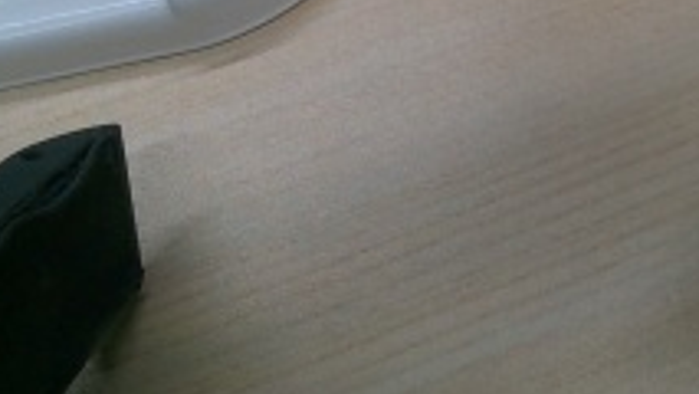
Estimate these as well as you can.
What's the distance from my viewpoint to point (592, 100) in cm? Answer: 10.7 centimetres
What depth would a depth sensor at the camera report for point (490, 123) in cm? Answer: 10.7 centimetres
Estimate how far from the lens point (493, 201) is. Answer in cm. Answer: 10.3 centimetres
Estimate the camera's range to point (44, 113). Answer in cm. Answer: 11.4 centimetres
Checking: how far is point (480, 215) from my camera right now in cm? Answer: 10.3 centimetres
Point (372, 238) — depth in cm? Answer: 10.3 centimetres
Say the depth of point (569, 201). Answer in cm. Answer: 10.2 centimetres
